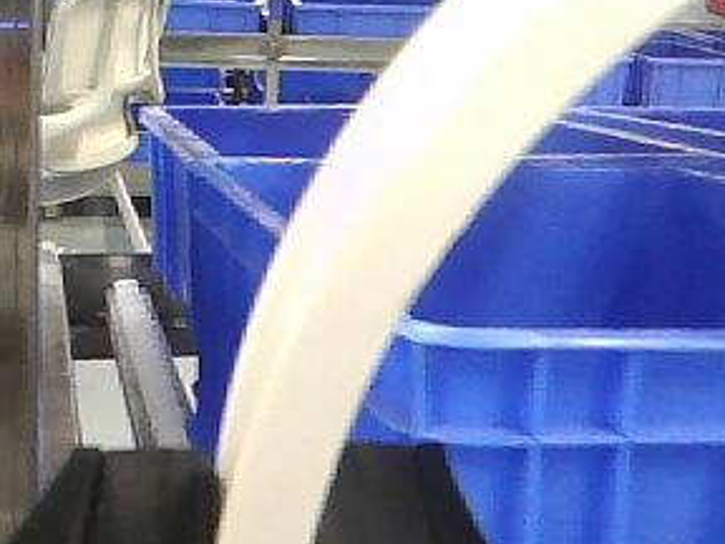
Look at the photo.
<question>How far would I have to move to get from the thinner white arc strip near 318,328 to point 439,530 in a straight line? Measure in meters. No need to be exact.</question>
<answer>0.02 metres</answer>
<question>Is the thinner white arc strip near 318,328 less than 0.04 metres away from where the picture was taken? Yes or no?</question>
<answer>no</answer>
<question>Tell which is farther away: point 124,502 or point 655,202.</question>
<answer>point 655,202</answer>
<question>How far into the scene is point 439,530, counting from the camera? Measure in meters. No need to be exact.</question>
<answer>0.10 metres</answer>
<question>Would you say point 393,268 is behind point 162,220, depth-wise, from the camera's view? Yes or no?</question>
<answer>no</answer>
<question>Less than 0.04 metres between the lens and point 341,406? Yes or no?</question>
<answer>no</answer>
<question>What depth would a depth sensor at the camera report for point 303,379? Measure in meters. No need to be exact.</question>
<answer>0.09 metres</answer>
